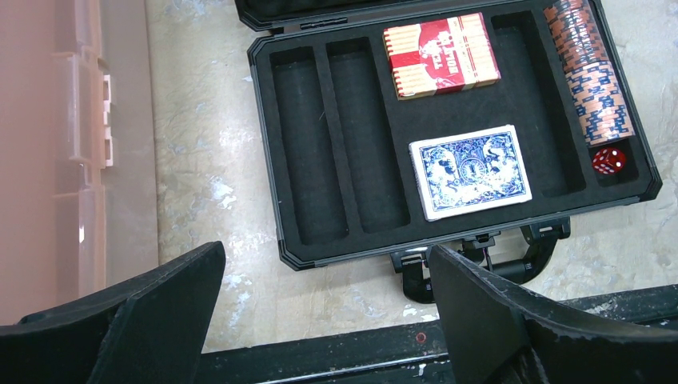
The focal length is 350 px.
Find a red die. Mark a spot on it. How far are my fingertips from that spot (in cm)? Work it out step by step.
Where the fingertips would meet: pixel (326, 250), depth ≈ 14.8 cm
Red die: pixel (611, 159), depth ≈ 30.5 cm
Forward = object depth − fingertip depth = 30.5 − 14.8 = 15.7 cm
Right of the fingertips ≈ 24.7 cm
Down from the fingertips ≈ -5.5 cm
Total distance = √(forward² + right² + down²) = √(15.7² + 24.7² + (-5.5)²) = 29.8 cm
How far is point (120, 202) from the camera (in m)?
0.253
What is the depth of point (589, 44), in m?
0.298
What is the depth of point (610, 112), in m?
0.288
